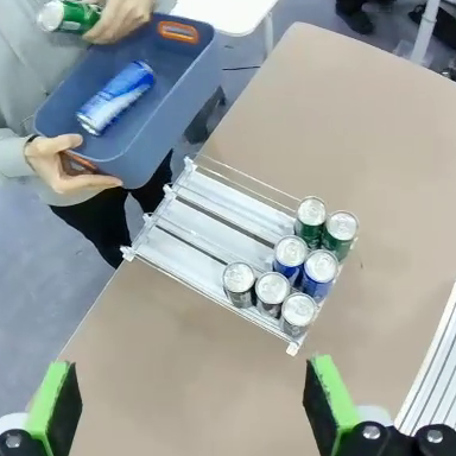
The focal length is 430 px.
Query: What length does the blue can at [134, 81] have, in centimeters?
Result: 14.6 cm
